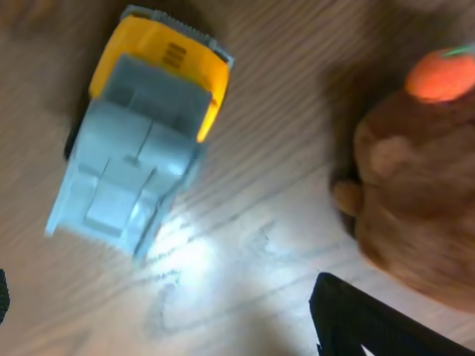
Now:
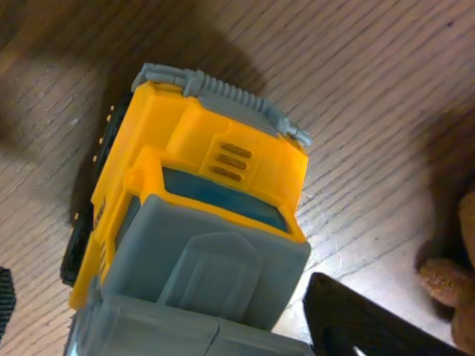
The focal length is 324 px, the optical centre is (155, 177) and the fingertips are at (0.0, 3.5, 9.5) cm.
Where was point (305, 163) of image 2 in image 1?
[225, 69]
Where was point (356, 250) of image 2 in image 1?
[284, 170]
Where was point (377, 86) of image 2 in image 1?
[290, 40]
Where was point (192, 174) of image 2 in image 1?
[148, 64]
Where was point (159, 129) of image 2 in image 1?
[133, 37]
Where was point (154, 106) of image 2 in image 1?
[132, 23]
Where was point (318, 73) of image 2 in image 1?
[250, 28]
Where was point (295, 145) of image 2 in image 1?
[219, 59]
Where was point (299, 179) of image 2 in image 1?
[220, 77]
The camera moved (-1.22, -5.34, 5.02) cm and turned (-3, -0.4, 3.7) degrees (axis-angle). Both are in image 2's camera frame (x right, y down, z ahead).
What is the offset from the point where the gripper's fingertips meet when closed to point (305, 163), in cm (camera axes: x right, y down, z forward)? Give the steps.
Same point in image 1: (225, 69)
Lens distortion: small
Without the rotation = (225, 69) rotated by (3, 0.4, -3.7) degrees = (221, 45)
Disparity in y = 45 - 163 = -118 px
Pixels from centre = 45 - 177 = -132 px
Depth = (focal length * move down - pixels from centre * move ahead) / disparity = (324 * (-5.34) - (-132) * 5.02) / (-118) = (-1730.16 - (-662.64)) / (-118) = -1067.52 / (-118) = 9.0 cm
Right of the camera = (x - centre x) * depth / focal length = (305 - 155) * 9.0 / 324 = 4.2 cm
Down from the camera = (y - centre y) * depth / focal length = (163 - 177) * 9.0 / 324 = -0.4 cm
Offset = (right, down, depth) - fingertips = (4.2, -0.4, 9.0) - (0.0, 3.5, 9.5) = (4.2, -3.9, -0.5) cm
Would the fingertips close on that exact spot? no
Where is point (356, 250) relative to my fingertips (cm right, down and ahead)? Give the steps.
Same point in image 1: (284, 170)
Lens distortion: small
Without the rotation = (284, 170) rotated by (3, 0.4, -3.7) degrees = (286, 145)
Disparity in y = 145 - 250 = -105 px
Pixels from centre = 145 - 177 = -32 px
Depth = (focal length * move down - pixels from centre * move ahead) / disparity = (324 * (-5.34) - (-32) * 5.02) / (-105) = (-1730.16 - (-160.64)) / (-105) = -1569.52 / (-105) = 14.9 cm
Right of the camera = (x - centre x) * depth / focal length = (356 - 155) * 14.9 / 324 = 9.2 cm
Down from the camera = (y - centre y) * depth / focal length = (250 - 177) * 14.9 / 324 = 3.4 cm
Offset = (right, down, depth) - fingertips = (9.2, 3.4, 14.9) - (0.0, 3.5, 9.5) = (9.2, -0.1, 5.4) cm
Would the fingertips close on that exact spot? no
